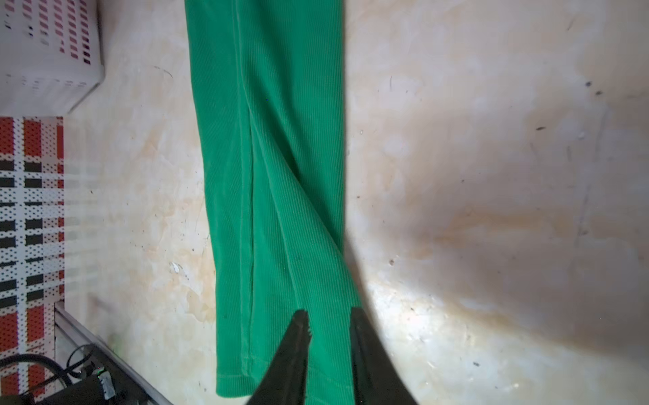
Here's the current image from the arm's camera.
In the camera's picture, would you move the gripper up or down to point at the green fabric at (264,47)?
up
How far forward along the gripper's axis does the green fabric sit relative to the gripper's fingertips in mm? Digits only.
132
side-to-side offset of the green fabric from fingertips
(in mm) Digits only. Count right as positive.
-44
